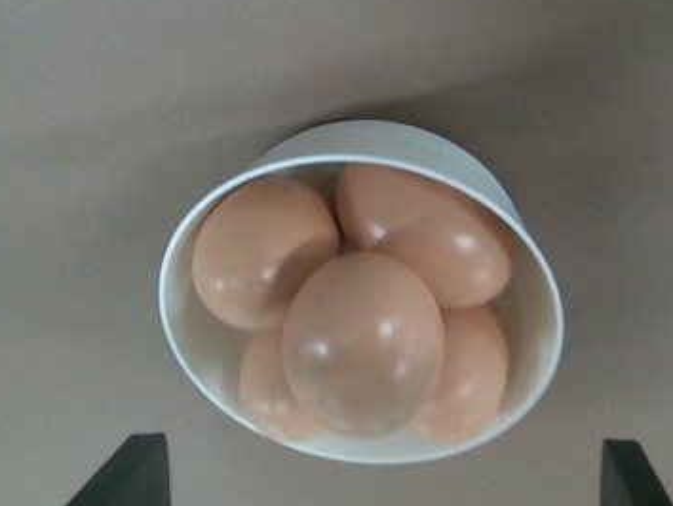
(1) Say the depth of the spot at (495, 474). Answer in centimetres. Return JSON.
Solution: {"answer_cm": 32.0}
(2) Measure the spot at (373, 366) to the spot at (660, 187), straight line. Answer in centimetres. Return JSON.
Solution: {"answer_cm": 11.2}
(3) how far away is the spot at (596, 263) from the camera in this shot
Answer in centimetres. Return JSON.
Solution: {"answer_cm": 24.7}
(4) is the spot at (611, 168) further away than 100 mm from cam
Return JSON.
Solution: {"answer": true}
